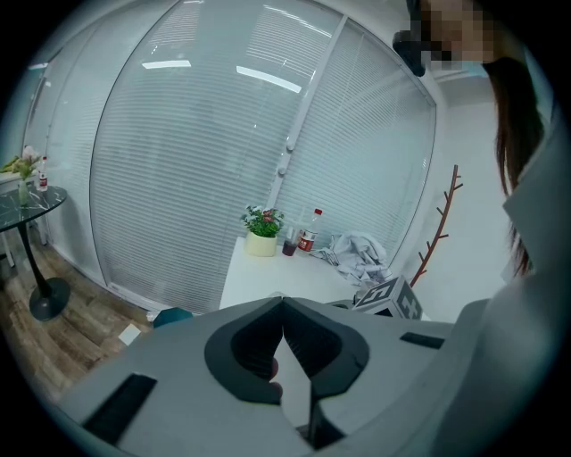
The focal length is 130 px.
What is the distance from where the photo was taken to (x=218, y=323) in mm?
61

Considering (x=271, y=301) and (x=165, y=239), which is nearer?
(x=271, y=301)

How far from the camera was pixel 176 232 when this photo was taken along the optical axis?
541mm

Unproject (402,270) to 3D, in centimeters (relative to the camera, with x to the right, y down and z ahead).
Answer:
(111.9, 40.6, 101.2)

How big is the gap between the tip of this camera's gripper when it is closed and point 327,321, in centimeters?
4.8

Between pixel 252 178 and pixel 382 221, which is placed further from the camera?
pixel 382 221

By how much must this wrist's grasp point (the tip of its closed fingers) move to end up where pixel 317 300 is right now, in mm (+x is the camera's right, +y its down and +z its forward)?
(84, 156, 249)

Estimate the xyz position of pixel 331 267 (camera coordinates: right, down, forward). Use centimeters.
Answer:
(21.9, 18.6, 60.9)

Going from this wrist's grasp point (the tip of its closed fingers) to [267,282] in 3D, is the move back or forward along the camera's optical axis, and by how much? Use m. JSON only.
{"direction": "forward", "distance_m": 0.257}

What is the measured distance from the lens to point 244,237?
2.024 ft

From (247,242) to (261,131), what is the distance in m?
0.458

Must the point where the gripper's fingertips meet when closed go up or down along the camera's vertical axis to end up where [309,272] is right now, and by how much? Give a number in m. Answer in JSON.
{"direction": "down", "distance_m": 0.117}

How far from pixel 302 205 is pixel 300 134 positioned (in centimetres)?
32.7

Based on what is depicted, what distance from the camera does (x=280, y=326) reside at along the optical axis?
0.095 m

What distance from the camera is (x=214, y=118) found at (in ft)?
1.396

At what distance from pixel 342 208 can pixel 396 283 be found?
23.92 inches

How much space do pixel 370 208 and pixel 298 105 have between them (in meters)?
0.672

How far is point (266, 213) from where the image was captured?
1.524 feet

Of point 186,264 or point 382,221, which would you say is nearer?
point 186,264

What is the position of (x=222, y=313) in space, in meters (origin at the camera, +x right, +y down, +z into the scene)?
(-0.040, 0.054, 0.073)

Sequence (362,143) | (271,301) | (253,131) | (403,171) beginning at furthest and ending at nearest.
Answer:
1. (403,171)
2. (362,143)
3. (253,131)
4. (271,301)

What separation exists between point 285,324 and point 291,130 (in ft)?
2.096

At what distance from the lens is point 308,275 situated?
0.479 meters

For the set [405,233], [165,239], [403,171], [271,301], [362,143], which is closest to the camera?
[271,301]

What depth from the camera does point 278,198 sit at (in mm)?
599

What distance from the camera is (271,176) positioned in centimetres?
55.7

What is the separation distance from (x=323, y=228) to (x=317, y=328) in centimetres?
66.2
